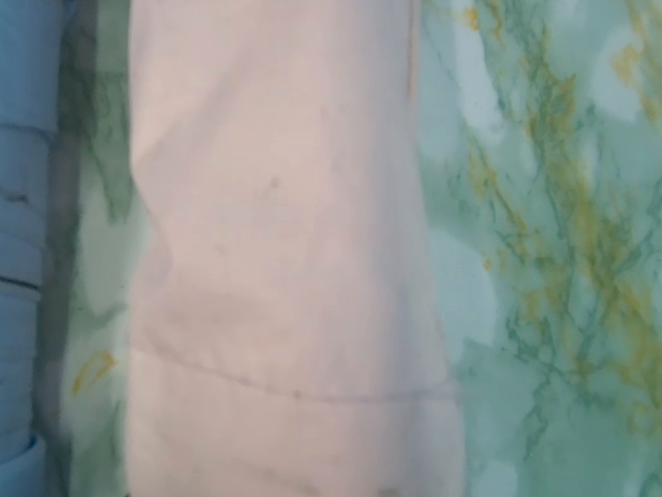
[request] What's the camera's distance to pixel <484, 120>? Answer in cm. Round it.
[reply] I'd estimate 12 centimeters.
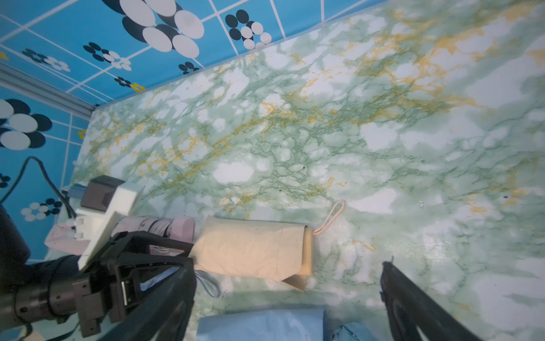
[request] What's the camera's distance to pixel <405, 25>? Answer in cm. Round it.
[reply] I'd estimate 30 centimeters.
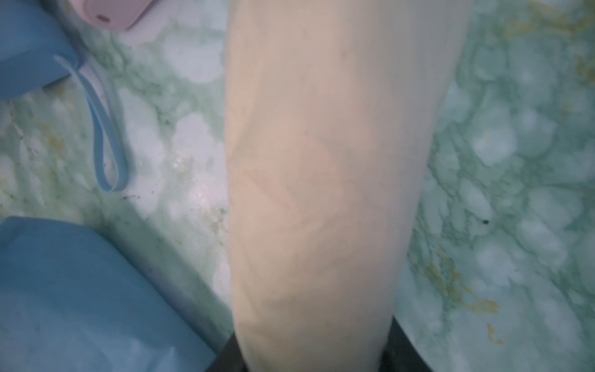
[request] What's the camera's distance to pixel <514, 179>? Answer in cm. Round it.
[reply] I'd estimate 11 centimeters.
